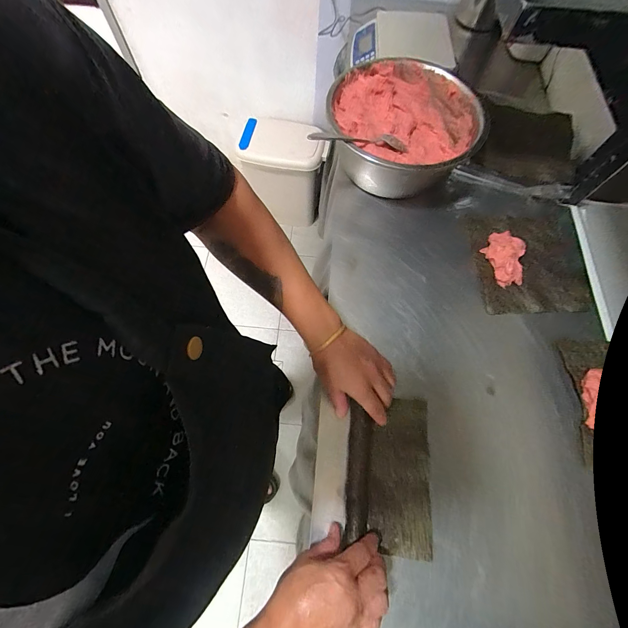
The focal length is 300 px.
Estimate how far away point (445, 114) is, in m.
0.543
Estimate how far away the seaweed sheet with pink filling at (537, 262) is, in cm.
56.6
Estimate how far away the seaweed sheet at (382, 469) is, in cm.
43.1
